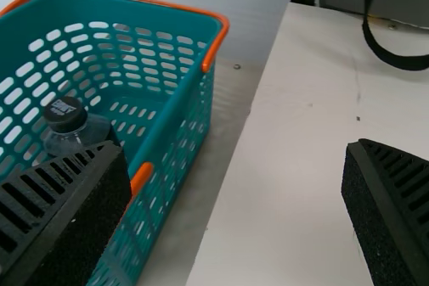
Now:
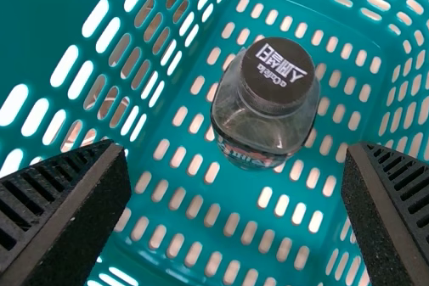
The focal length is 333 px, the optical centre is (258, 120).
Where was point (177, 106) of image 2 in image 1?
hidden
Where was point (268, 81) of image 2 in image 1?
[55, 114]
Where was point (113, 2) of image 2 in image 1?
out of view
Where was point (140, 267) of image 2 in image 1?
hidden
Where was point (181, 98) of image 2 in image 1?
hidden
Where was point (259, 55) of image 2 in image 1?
[53, 104]
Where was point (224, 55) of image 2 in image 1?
hidden
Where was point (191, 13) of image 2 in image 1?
hidden
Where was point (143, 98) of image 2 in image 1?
[26, 159]
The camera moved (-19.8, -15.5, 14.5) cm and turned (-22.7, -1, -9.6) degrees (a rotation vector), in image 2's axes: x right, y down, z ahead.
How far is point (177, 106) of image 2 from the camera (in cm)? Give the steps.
Match in image 1: hidden, so can't triangulate
Estimated depth: about 33.3 cm
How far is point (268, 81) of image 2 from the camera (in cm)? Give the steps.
Match in image 1: (55, 114)
Lens distortion: small
Without the rotation = (55, 114) rotated by (22.7, 1, 9.6) degrees = (56, -64)
Disparity in x = 56 - 268 = -212 px
Pixels from centre = 56 - 258 = -202 px
Depth = (focal length * move right - pixels from centre * move ahead) / disparity = (333 * (-19.8) - (-202) * 14.5) / (-212) = (-6593.4 - (-2929)) / (-212) = -3664.4 / (-212) = 17.3 cm
